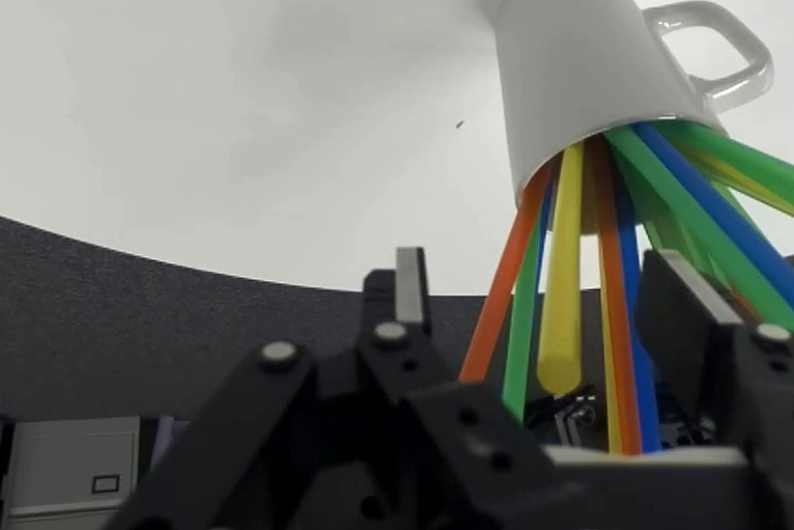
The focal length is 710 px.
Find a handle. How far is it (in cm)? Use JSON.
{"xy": [730, 89], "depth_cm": 28.7}
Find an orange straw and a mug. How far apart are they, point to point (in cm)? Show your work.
Orange straw: pixel (532, 196), depth ≈ 28.9 cm
Mug: pixel (596, 79), depth ≈ 27.5 cm
Difference across the image ≈ 5.0 cm
Depth difference = 28.9 − 27.5 = 1.4 cm
Total distance = √(difference across the image² + depth difference²) = √(5.0² + 1.4²) = 5.2 cm
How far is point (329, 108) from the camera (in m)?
0.40
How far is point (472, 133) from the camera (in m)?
0.43
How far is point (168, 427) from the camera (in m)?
3.02
